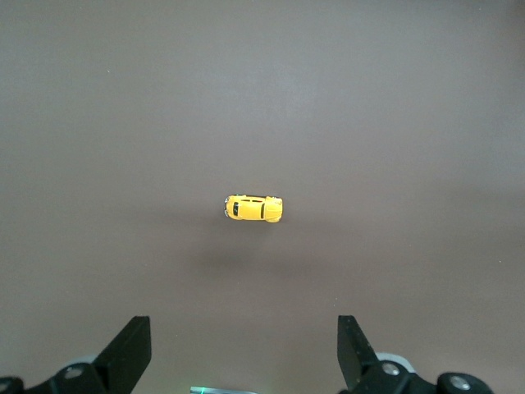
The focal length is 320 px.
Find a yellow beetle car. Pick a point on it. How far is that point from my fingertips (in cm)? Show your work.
Where the fingertips would meet: pixel (245, 320), depth ~ 16.4 cm
Yellow beetle car: pixel (241, 207), depth ~ 58.6 cm
Forward = object depth - fingertip depth = 58.6 - 16.4 = 42.2 cm
Right of the fingertips ~ -3.3 cm
Down from the fingertips ~ -5.0 cm
Straight-line distance = sqrt(forward**2 + right**2 + down**2) = sqrt(42.2**2 + (-3.3)**2 + (-5.0)**2) = 42.6 cm
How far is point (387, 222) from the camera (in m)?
0.626
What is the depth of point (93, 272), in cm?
64.3
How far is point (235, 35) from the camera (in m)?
0.564
